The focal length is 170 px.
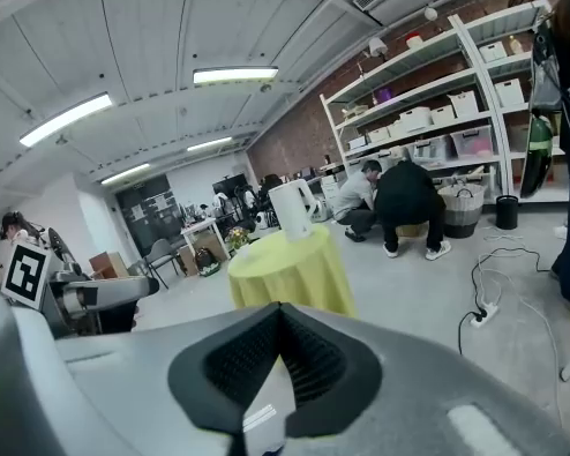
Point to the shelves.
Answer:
(432, 103)

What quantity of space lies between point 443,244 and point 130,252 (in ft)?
21.398

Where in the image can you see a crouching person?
[410,203]

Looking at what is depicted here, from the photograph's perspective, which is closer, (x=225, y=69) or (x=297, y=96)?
(x=225, y=69)

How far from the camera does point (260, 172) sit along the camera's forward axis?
585.1cm

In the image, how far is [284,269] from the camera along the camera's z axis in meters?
0.575

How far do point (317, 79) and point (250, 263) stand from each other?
3445 mm

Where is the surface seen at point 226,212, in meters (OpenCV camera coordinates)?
(-1.450, -0.369, 4.195)

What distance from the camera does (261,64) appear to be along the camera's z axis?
206.5 centimetres

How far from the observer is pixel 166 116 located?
2.440m

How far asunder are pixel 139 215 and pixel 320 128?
566.8 cm

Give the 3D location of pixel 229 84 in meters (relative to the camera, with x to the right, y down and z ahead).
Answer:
(-0.928, -2.383, 2.318)

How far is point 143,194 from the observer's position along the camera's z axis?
4473 mm

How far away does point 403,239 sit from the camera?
1576mm

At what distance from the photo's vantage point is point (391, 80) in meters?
1.701

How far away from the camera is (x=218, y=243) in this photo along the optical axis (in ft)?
9.081

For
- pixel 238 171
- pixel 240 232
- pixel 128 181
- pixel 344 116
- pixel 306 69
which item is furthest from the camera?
pixel 238 171

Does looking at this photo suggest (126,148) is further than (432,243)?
Yes

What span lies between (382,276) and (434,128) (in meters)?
1.603
